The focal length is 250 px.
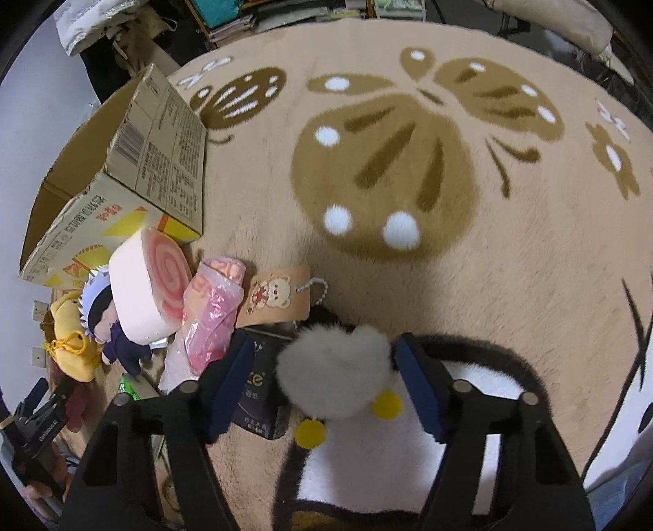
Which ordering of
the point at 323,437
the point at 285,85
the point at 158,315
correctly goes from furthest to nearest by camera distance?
the point at 285,85
the point at 158,315
the point at 323,437

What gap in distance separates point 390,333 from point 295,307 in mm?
60

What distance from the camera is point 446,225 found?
0.518ft

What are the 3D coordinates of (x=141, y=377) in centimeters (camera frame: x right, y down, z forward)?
(-16.4, 9.4, 16.5)

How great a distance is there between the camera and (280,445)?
0.457 feet

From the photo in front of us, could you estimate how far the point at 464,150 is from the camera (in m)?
0.167

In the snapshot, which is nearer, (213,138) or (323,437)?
(323,437)

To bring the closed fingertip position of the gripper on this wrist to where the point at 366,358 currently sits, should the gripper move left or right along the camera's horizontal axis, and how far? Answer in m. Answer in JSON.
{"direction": "right", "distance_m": 0.019}

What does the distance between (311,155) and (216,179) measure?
3.61 inches

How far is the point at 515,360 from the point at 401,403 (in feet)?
0.280

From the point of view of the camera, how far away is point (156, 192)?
5.42 inches

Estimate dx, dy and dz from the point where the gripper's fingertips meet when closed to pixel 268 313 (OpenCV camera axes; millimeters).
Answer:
(-35, -11, 19)

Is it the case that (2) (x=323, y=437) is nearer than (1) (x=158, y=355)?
Yes

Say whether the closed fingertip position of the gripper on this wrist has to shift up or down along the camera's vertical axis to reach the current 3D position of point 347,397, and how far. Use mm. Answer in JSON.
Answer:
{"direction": "down", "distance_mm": 28}

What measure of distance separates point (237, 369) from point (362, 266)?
0.103 m

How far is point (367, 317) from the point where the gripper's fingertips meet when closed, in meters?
0.035

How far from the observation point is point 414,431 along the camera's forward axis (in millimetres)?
127

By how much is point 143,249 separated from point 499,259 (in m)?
0.245

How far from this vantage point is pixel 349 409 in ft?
0.385

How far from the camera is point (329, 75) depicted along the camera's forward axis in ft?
0.715

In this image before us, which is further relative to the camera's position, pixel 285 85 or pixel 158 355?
pixel 285 85

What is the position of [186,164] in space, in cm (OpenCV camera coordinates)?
(-12.1, -9.3, 18.1)

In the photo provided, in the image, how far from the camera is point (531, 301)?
131mm

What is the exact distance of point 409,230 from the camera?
0.163 metres

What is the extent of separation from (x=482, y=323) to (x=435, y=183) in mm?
104

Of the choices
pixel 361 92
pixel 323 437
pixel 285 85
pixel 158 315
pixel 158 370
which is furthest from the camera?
pixel 285 85

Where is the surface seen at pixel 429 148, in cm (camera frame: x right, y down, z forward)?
(8.4, -9.9, 17.3)
